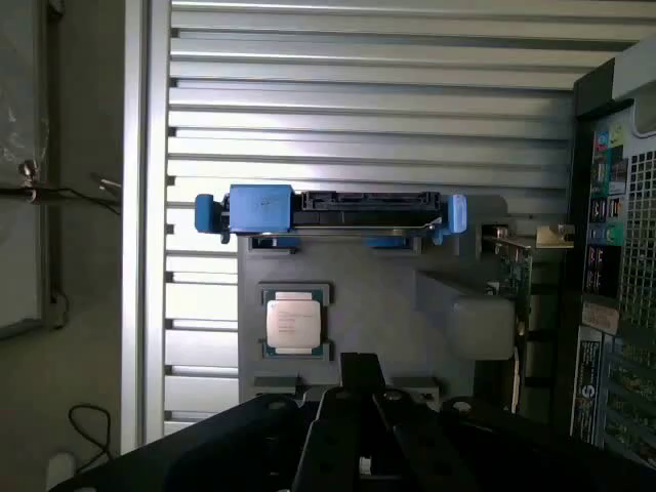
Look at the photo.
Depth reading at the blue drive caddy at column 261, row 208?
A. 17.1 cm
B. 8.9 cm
A
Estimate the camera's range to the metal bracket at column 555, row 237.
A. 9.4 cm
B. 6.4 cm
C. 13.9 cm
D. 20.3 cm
D
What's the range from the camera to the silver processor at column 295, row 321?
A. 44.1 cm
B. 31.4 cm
B
